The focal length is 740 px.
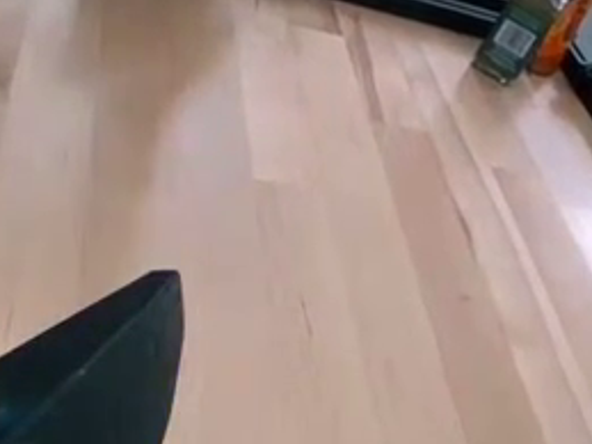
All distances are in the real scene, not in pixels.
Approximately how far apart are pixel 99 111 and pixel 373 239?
179 mm

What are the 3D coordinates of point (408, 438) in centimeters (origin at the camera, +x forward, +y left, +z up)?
(35.7, -5.4, -10.2)

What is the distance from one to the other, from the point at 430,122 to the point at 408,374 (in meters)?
0.23

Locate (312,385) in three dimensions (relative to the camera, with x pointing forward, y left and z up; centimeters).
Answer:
(35.9, -0.8, -7.7)

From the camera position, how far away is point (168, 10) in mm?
538

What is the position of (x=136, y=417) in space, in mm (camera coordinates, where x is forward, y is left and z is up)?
(90, 19, -23)

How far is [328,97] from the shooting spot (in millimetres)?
533

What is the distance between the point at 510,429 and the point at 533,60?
389 mm

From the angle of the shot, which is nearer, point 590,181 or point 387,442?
point 387,442

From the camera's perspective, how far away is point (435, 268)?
446 mm

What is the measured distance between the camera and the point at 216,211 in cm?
41.6

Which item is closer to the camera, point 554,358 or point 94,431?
point 94,431

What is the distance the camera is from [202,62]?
508mm

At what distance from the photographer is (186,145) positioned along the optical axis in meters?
0.45

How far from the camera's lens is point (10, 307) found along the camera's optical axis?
332mm

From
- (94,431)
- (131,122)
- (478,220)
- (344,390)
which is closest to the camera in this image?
(94,431)

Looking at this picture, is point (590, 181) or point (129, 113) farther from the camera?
point (590, 181)

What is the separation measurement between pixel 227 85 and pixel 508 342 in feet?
0.80

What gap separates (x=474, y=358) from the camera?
16.07 inches

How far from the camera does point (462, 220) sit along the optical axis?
1.599ft

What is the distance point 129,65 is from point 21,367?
42.6cm

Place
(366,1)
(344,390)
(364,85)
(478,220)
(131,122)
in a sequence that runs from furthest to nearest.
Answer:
(366,1), (364,85), (478,220), (131,122), (344,390)

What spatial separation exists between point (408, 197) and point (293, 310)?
0.14 m
